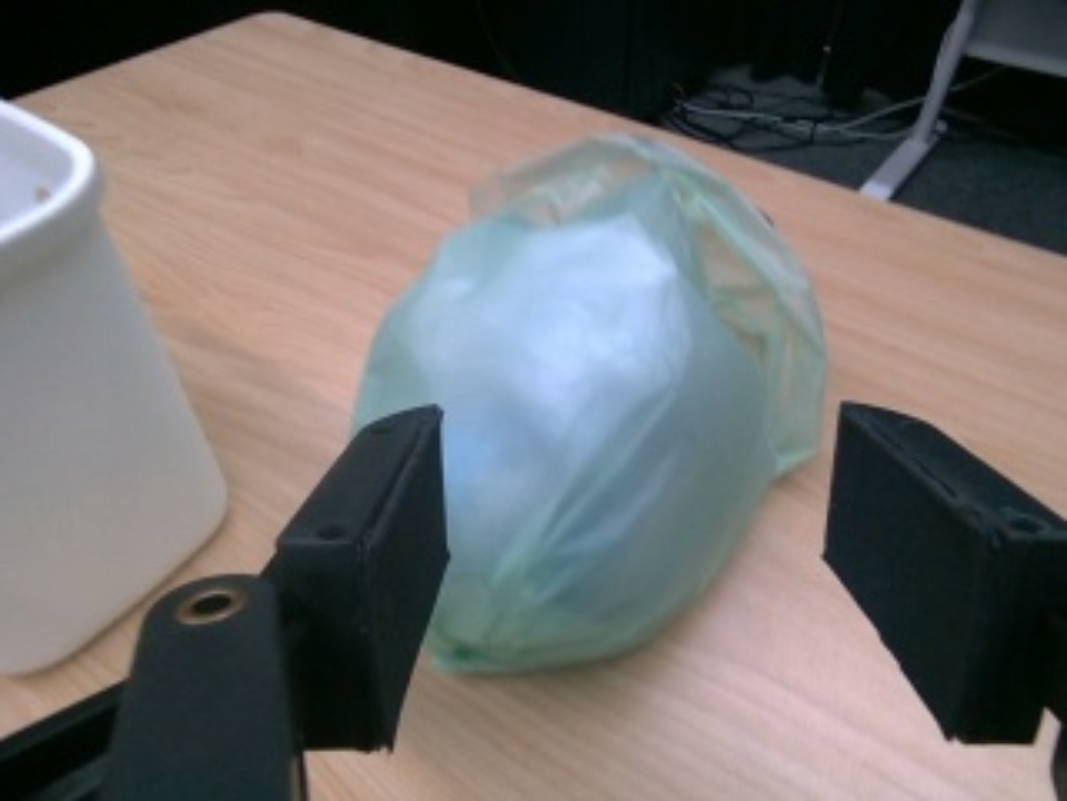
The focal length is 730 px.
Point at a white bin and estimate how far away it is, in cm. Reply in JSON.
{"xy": [45, 485], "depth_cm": 22.3}
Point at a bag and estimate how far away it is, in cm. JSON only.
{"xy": [581, 475], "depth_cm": 18.5}
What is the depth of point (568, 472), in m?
0.184
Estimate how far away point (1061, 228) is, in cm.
162.1
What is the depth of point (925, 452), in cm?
8.4
